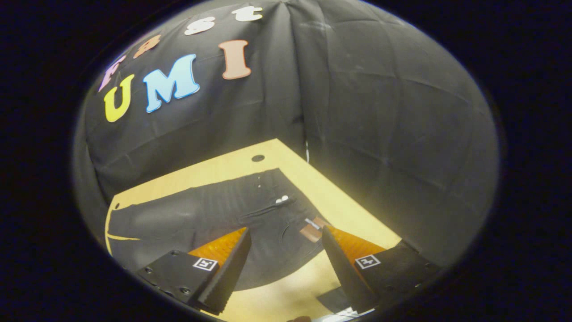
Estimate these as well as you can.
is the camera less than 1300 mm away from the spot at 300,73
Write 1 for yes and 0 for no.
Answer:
1
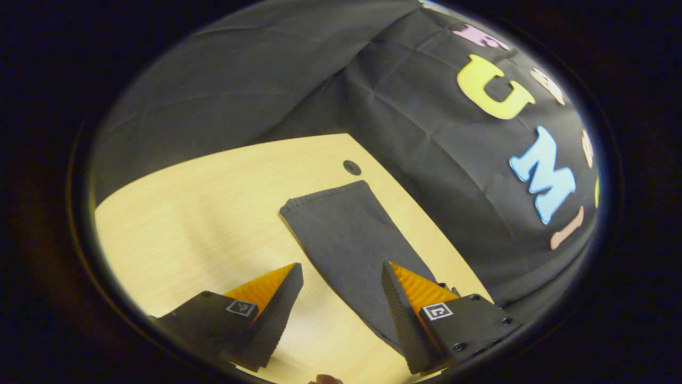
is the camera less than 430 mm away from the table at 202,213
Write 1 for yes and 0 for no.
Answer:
1
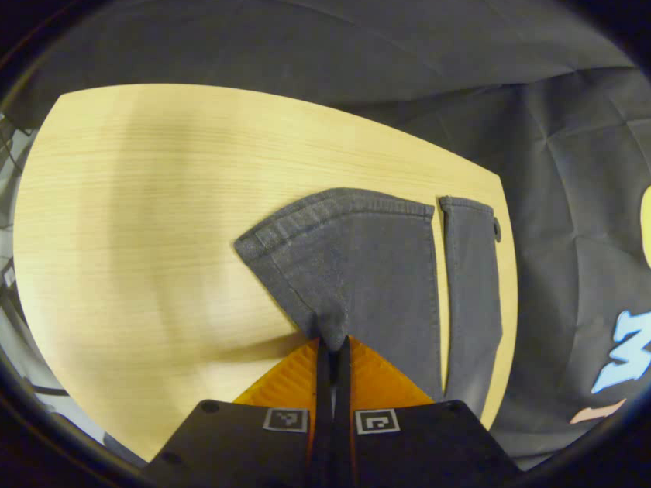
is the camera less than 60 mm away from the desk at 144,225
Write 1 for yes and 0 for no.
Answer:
0
